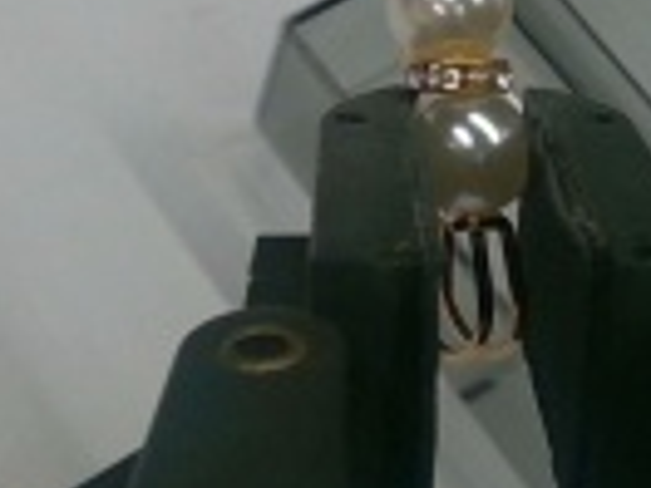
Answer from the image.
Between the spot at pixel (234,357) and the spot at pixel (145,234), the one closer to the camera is the spot at pixel (234,357).
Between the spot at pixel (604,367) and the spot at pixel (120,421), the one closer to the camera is the spot at pixel (604,367).
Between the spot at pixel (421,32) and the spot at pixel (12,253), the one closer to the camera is the spot at pixel (421,32).
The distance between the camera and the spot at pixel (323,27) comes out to 16.4 centimetres.
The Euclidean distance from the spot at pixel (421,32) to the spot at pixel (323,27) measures 6.9 centimetres.
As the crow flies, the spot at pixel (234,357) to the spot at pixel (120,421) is 11.3 centimetres.
